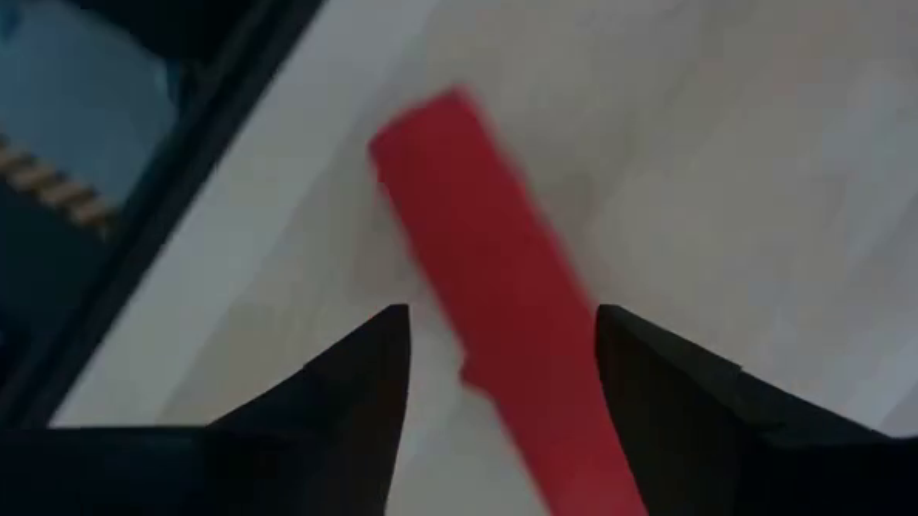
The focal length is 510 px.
- How far does the arm still need to advance before the fingertips are even with the red bandage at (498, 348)? Roughly is fine.
- 3 cm more.
- The red bandage: does the gripper go up or down in its camera picture to point straight at it?
- I'd say down.
